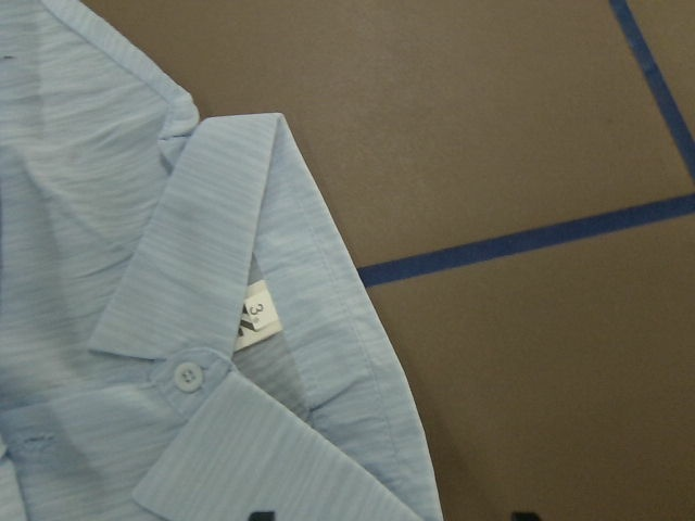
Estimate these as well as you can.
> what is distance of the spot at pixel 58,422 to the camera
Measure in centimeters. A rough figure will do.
I'd estimate 21 cm.
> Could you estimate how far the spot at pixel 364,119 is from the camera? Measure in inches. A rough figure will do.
Depth: 10 in.
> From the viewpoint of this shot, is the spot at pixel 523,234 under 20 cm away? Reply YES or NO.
NO
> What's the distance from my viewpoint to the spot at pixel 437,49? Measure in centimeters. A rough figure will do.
The spot at pixel 437,49 sits about 27 cm away.
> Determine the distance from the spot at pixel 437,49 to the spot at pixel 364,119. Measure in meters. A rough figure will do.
Estimated: 0.06 m.
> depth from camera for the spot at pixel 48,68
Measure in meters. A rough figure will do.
It's roughly 0.26 m from the lens.
